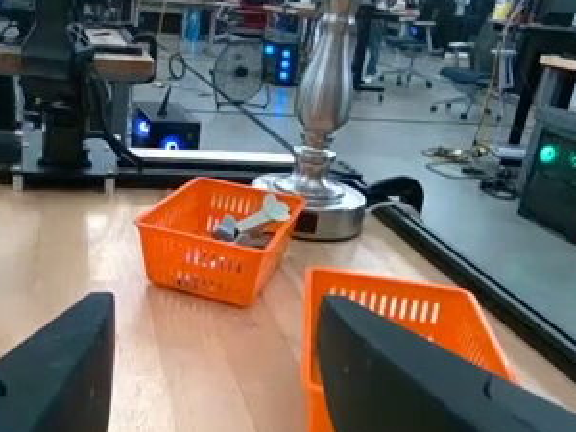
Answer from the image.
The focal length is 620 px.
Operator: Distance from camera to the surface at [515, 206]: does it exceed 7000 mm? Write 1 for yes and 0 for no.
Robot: 0
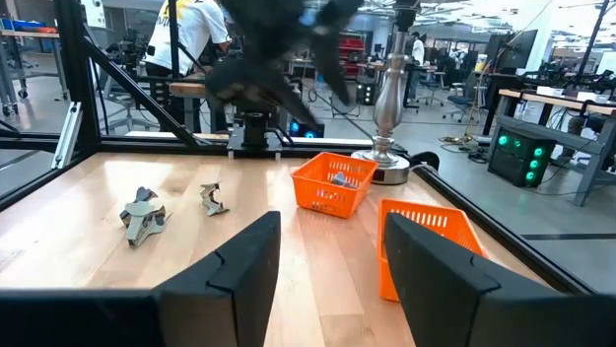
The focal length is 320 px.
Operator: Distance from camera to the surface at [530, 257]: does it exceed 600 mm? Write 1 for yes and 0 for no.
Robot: 0
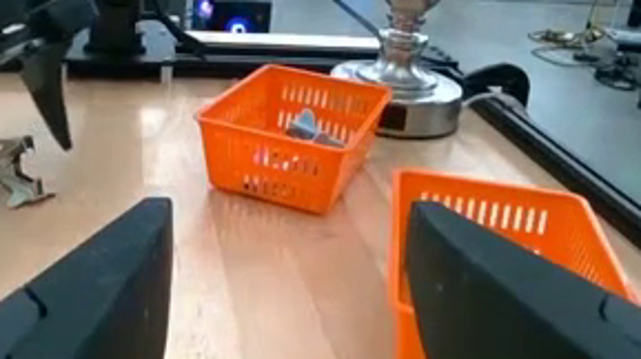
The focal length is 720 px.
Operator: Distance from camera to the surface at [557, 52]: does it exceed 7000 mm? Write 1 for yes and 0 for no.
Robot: 0
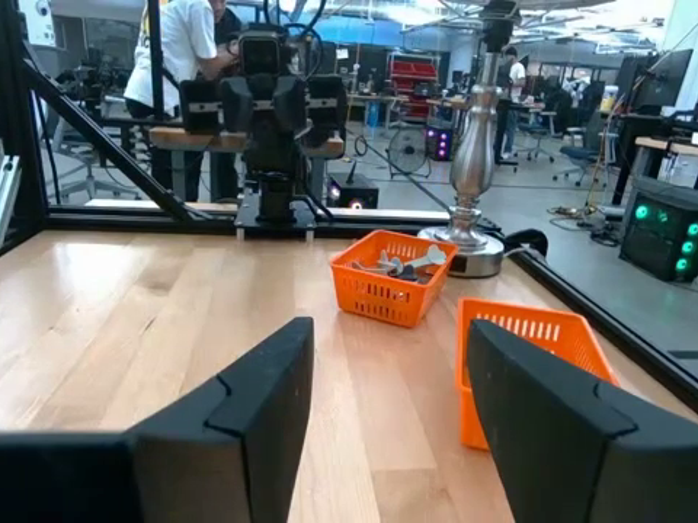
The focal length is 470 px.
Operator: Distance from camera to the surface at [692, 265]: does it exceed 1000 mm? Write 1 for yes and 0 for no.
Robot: 1
